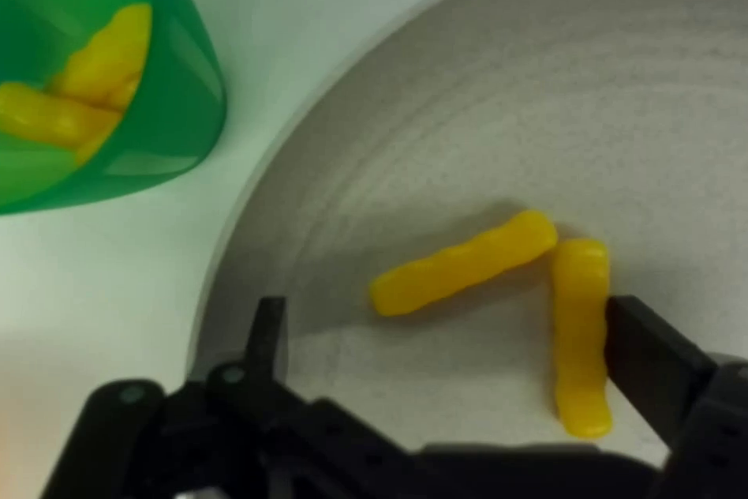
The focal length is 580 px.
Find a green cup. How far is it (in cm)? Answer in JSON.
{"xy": [176, 106], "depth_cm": 12.8}
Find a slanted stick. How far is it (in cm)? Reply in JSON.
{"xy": [464, 264], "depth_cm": 16.2}
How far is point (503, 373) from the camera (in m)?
0.169
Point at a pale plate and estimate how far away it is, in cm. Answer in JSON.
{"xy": [689, 155], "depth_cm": 16.0}
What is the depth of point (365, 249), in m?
0.172
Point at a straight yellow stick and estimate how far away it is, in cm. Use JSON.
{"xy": [582, 336], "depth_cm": 15.9}
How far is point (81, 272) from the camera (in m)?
0.198
